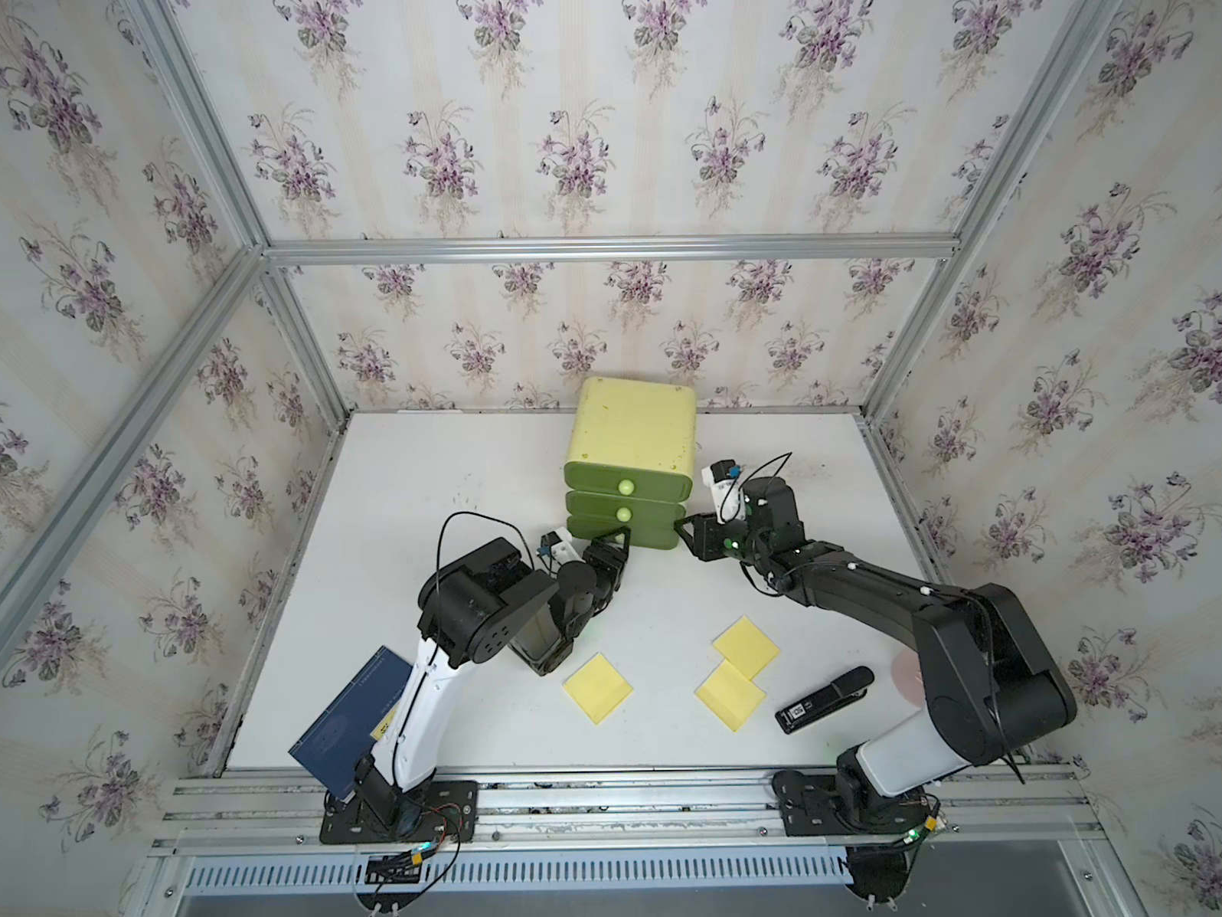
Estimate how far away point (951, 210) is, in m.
0.942
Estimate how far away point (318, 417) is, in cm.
120.6
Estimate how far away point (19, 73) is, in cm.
56.9
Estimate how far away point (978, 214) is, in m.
0.916
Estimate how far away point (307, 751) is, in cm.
78.8
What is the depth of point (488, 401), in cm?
124.2
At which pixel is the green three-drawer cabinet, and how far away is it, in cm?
(628, 470), 84.9 cm
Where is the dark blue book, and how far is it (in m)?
(334, 745), 0.789 m
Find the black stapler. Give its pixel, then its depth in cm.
(844, 691), 80.3 cm
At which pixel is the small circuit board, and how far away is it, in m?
(392, 865), 0.721 m
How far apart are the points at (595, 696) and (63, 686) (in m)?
0.641
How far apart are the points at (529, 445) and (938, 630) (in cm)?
89.9
